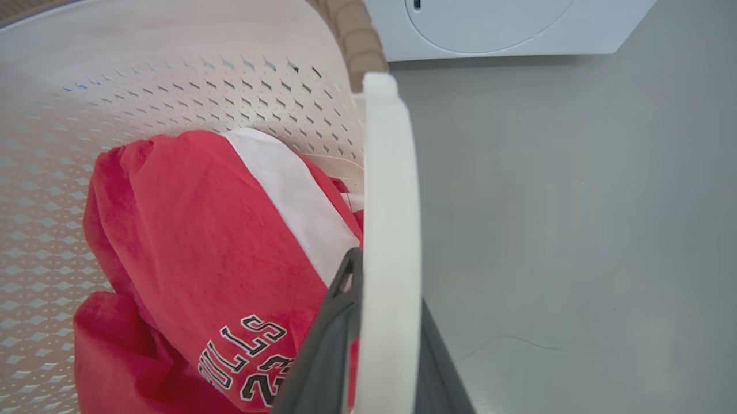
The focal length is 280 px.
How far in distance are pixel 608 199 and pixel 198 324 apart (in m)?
0.258

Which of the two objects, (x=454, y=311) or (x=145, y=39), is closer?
(x=145, y=39)

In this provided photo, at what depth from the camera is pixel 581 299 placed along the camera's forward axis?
0.590 ft

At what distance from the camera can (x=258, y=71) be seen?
5.39 inches

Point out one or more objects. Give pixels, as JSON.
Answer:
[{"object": "white washing machine", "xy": [489, 26]}]

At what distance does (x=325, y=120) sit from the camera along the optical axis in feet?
0.511

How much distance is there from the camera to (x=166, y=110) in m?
0.169

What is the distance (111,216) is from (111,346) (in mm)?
79

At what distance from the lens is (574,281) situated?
182 mm

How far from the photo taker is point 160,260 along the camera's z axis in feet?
0.503

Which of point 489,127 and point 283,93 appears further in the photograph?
point 489,127

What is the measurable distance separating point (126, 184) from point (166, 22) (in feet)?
0.386

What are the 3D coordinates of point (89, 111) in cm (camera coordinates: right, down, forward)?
(-17.6, -6.2, 16.8)

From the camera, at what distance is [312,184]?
167mm

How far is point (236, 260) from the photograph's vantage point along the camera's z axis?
0.490 ft

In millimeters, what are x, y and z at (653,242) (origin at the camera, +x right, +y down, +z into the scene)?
(183, 21, 174)

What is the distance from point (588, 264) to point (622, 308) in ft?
0.109
